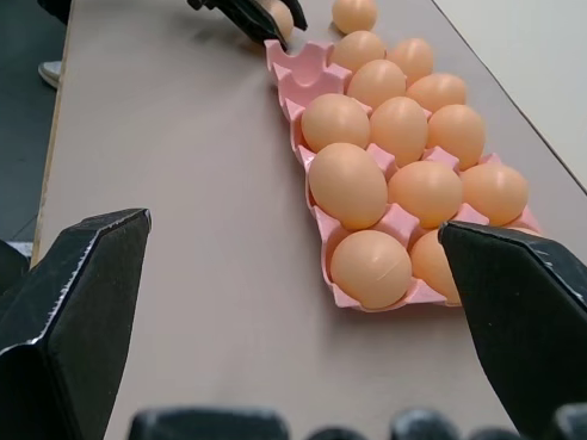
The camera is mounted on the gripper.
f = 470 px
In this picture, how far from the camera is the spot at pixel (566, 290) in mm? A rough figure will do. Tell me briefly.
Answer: About 69 mm.
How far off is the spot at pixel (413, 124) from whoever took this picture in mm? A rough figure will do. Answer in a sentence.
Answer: That's 296 mm.
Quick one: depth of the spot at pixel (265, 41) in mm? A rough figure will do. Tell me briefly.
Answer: Approximately 356 mm.
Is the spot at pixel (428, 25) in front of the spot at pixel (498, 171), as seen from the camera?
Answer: Nope
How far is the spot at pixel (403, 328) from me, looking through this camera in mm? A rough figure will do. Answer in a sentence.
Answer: The camera is 257 mm from the spot at pixel (403, 328).
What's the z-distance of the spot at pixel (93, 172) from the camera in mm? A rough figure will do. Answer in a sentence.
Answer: That's 276 mm.
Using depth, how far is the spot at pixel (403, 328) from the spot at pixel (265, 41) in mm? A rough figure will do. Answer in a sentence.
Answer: I get 233 mm.
